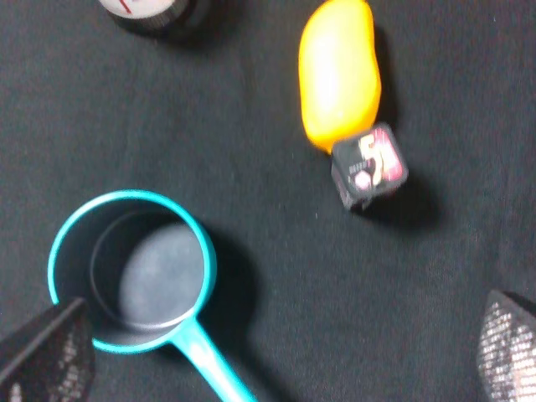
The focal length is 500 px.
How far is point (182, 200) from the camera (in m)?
0.43
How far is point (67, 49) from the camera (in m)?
0.46
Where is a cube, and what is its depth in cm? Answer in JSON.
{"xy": [368, 167], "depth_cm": 33.7}
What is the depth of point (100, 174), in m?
0.44
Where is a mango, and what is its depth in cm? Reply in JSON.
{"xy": [337, 71], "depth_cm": 37.6}
